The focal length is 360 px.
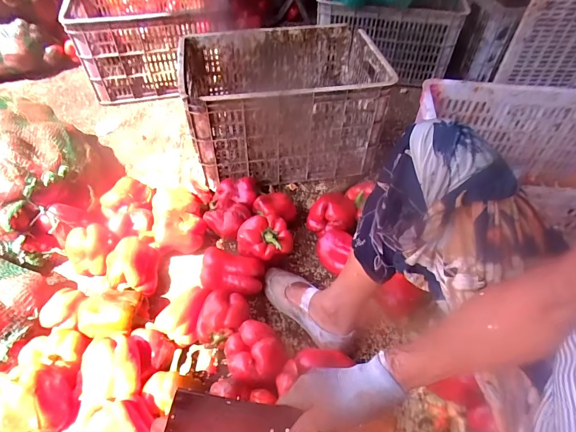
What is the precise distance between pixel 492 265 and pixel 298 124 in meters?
0.625

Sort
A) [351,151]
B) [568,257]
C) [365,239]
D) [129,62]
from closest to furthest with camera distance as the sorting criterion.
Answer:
[568,257] < [365,239] < [351,151] < [129,62]

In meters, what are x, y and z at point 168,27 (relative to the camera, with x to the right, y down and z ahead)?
(-0.388, -0.613, 1.169)

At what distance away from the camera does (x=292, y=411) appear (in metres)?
0.406

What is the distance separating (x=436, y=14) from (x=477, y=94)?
0.614 metres

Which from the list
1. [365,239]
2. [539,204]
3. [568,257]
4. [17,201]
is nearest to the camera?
[568,257]

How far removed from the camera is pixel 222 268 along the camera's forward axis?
0.737 metres

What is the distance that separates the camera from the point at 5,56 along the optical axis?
1.344m

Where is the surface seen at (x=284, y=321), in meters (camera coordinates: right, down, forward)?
(-0.008, 0.223, 0.760)

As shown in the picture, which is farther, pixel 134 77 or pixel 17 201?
pixel 134 77

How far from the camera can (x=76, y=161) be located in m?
0.896

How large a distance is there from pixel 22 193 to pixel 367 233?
2.364ft

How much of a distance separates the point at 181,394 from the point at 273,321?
0.377 meters

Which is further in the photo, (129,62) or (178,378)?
(129,62)

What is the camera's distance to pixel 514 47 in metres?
1.221

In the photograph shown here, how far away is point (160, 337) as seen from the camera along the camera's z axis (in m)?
0.657

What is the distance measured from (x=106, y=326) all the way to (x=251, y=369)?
0.277m

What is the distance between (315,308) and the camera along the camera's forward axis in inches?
27.05

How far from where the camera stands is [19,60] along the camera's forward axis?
53.81 inches

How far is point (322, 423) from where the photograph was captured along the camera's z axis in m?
0.382

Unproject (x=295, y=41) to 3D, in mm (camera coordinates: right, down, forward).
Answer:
(24, -528, 1089)

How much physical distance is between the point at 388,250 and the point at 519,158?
0.659m

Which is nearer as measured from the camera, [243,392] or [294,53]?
[243,392]
